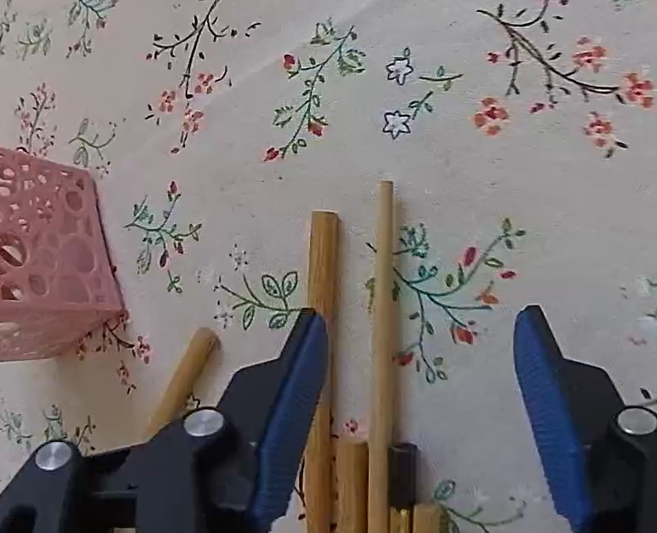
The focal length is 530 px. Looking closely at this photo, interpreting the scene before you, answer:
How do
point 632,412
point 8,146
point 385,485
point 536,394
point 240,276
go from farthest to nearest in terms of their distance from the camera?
point 8,146 > point 240,276 > point 385,485 > point 536,394 > point 632,412

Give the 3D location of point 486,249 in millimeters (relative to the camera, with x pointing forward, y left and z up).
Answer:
(144, -44, 4)

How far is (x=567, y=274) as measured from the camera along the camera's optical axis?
13.3cm

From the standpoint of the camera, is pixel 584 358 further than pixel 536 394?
Yes

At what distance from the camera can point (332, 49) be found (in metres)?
0.17

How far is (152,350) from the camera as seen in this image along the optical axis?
20.0 centimetres

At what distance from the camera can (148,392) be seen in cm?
20.2

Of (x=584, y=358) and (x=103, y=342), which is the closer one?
(x=584, y=358)

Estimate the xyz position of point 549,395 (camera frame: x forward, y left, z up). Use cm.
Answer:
(8.6, -3.8, -2.4)

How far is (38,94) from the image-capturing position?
24.1 centimetres

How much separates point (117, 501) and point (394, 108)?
0.435ft

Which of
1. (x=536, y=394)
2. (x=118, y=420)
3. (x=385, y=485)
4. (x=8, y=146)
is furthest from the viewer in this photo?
(x=8, y=146)

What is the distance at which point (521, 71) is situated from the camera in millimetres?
139

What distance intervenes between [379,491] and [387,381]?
36 millimetres

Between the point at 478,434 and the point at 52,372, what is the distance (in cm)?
20.2

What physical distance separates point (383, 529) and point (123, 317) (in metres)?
0.13

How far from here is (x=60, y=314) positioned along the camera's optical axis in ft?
0.60

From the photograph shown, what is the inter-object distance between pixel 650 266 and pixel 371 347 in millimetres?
85

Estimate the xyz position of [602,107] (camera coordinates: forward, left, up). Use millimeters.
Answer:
(129, -77, 44)

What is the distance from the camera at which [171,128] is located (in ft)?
0.66

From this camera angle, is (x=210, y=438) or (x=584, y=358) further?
(x=584, y=358)

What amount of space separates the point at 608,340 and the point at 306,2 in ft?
0.50

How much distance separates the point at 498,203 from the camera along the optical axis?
14.2cm
